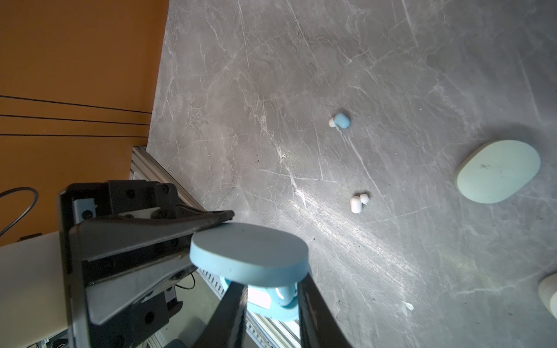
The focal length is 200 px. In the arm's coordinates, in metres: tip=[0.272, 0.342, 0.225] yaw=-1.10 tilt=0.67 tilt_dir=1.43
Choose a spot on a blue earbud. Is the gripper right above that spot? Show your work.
Blue earbud: pixel (283, 296)
Going straight down, the gripper lands at: (353, 193)
Offset right in the picture ≈ 0.002 m
Offset up in the picture ≈ -0.013 m
Picture right, in the arm's axes = (cos(yaw), sin(yaw)) = (cos(-1.10), sin(-1.10)) = (0.454, -0.891)
Picture up, in the arm's axes = (-sin(yaw), cos(yaw)) = (0.891, 0.454)
Move = offset right × picture right + offset up × picture up = 0.002 × (0.454, -0.891) + (-0.013) × (0.891, 0.454) = (-0.011, -0.008) m
Goal = tip + move = (0.272, 0.342) + (-0.011, -0.008) = (0.261, 0.334) m
Distance to move = √((-0.011)² + (-0.008)²) = 0.014 m
Lined up (within 0.02 m)? 0.014 < 0.02, so yes
